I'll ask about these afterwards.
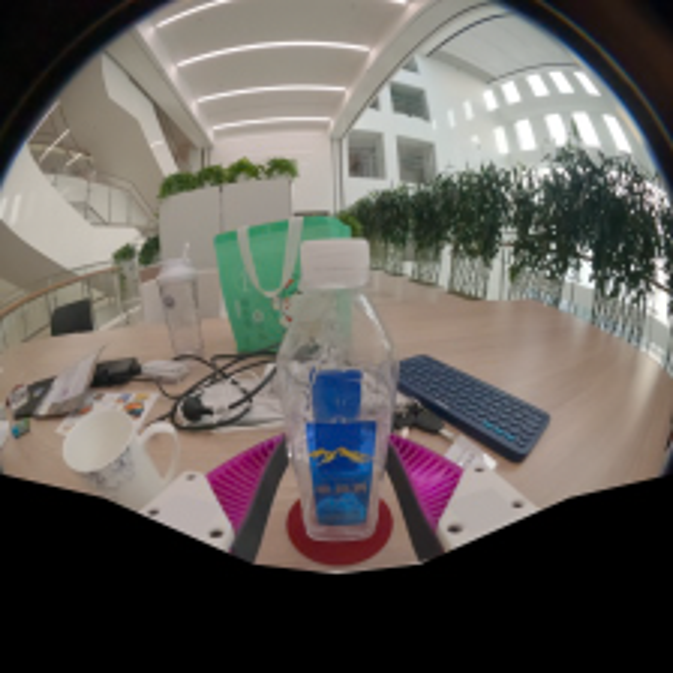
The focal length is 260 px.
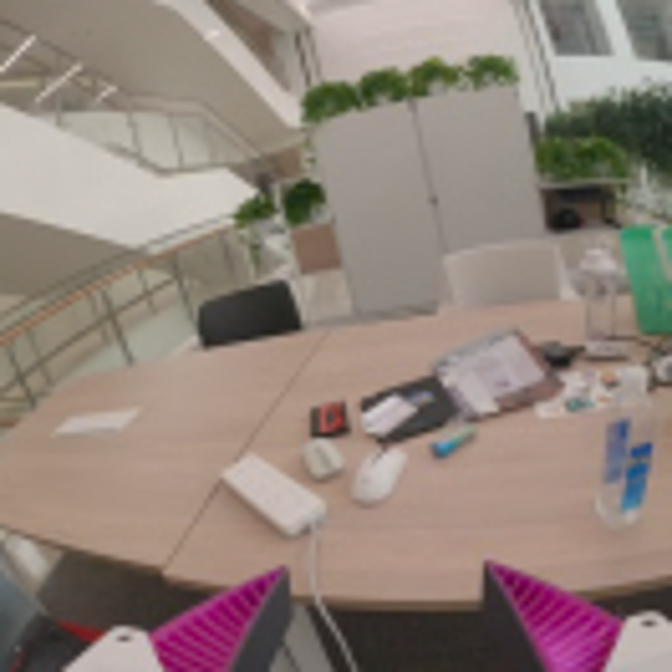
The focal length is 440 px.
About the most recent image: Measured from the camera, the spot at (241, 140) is 6579 millimetres away.
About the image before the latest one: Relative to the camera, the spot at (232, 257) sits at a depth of 473 millimetres.
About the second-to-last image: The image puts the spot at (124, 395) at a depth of 344 millimetres.
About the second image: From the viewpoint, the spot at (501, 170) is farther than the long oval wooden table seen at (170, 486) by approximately 2086 millimetres.
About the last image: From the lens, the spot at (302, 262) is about 3617 millimetres away.
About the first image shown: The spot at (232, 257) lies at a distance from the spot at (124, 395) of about 343 millimetres.
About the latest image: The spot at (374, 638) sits 1405 millimetres from the camera.
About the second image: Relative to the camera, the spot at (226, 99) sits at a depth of 5664 millimetres.
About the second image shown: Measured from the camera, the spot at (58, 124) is 3102 millimetres away.
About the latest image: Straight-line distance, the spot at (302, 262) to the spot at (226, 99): 3788 millimetres.
